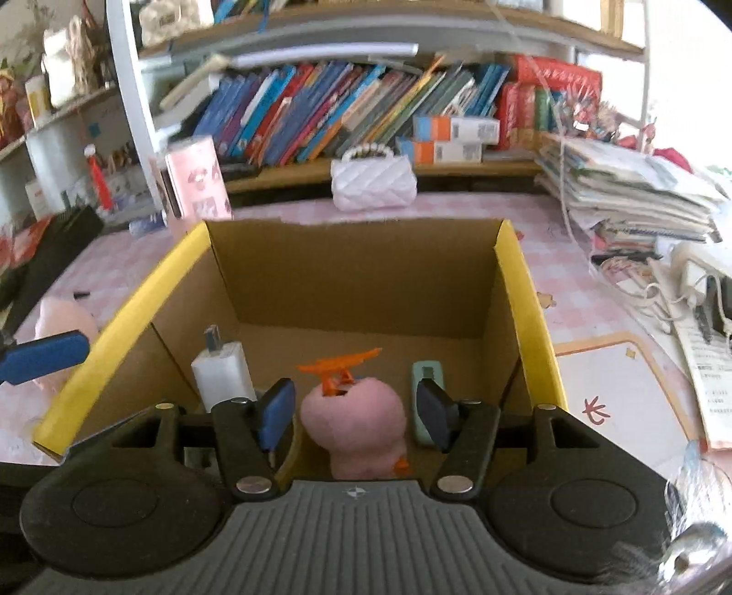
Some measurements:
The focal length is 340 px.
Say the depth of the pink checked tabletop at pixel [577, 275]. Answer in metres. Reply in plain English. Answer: 0.350 m or so.
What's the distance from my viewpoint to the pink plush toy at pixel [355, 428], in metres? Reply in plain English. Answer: The depth is 0.172 m.
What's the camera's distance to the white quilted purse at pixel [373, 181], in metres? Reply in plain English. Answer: The camera is 0.475 m from the white quilted purse at pixel [373, 181].
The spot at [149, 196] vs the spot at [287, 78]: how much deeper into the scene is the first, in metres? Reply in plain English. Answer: Estimated 0.178 m.
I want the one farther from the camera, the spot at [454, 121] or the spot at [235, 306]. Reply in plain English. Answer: I think the spot at [454, 121].
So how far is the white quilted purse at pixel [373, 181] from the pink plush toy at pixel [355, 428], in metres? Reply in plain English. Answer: 0.390 m or so.
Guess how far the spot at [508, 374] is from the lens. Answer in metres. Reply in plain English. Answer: Approximately 0.183 m.
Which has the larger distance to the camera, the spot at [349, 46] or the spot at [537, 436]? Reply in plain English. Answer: The spot at [349, 46], it's more distant.
